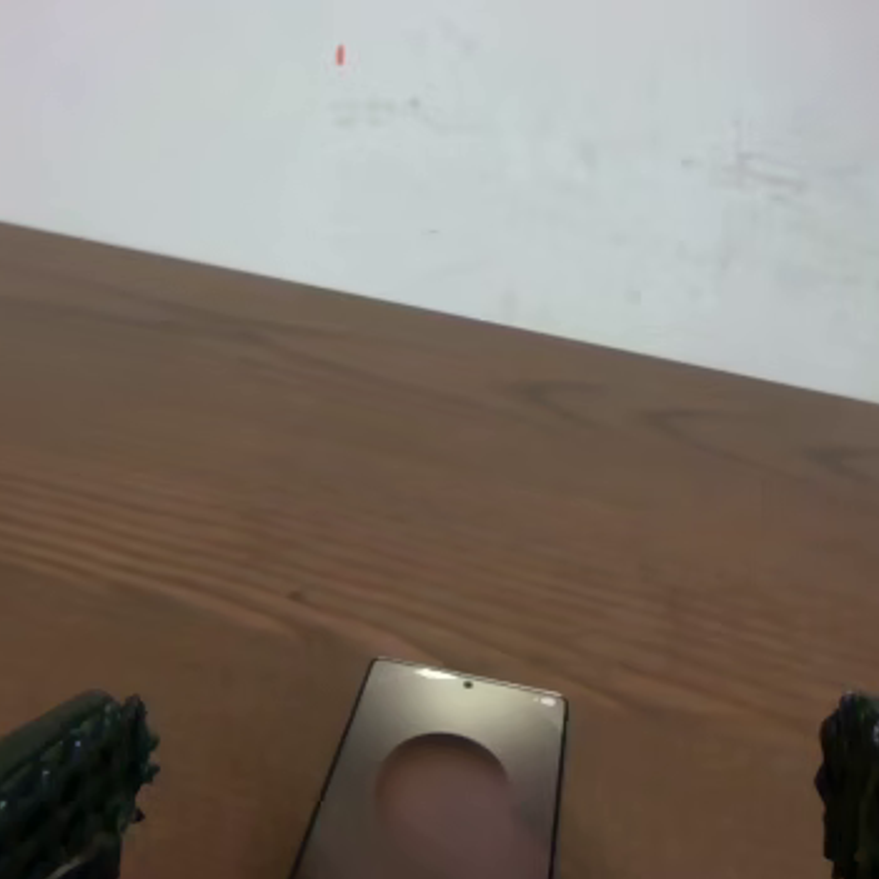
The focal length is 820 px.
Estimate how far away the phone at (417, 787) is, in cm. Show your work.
Actual size ≈ 7.7 cm
Endpoints: (327, 779), (557, 800)
Size in the image = √((557 − 327)² + (800 − 779)²) = 231 px
Distance = focal length × actual size / size in the image = 820 × 7.7 / 231 = 27.3 cm
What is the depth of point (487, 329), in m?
0.604
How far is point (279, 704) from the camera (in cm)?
29.6
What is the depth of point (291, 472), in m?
0.416
